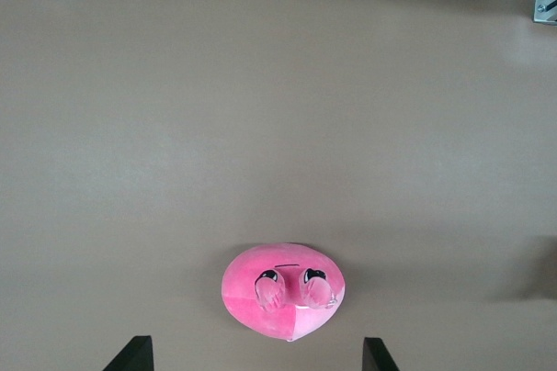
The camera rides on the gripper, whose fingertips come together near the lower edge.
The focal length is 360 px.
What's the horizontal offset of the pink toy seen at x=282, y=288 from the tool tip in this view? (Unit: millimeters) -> right: 13mm
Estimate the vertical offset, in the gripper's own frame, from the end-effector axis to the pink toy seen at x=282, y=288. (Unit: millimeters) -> down: 48mm
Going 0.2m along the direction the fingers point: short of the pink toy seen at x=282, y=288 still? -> yes
